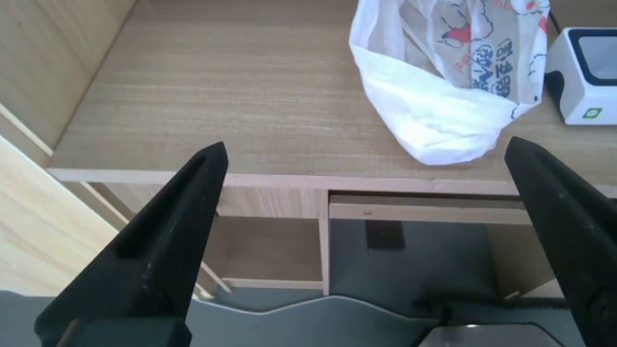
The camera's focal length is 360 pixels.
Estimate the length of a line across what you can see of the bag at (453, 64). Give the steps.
Actual span ≈ 20.9 cm
Edge pixels: (358, 64), (544, 64)
Apparent span = 544 − 358 = 186 px
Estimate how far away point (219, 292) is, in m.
1.009
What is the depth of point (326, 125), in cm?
43.9
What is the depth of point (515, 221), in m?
0.533
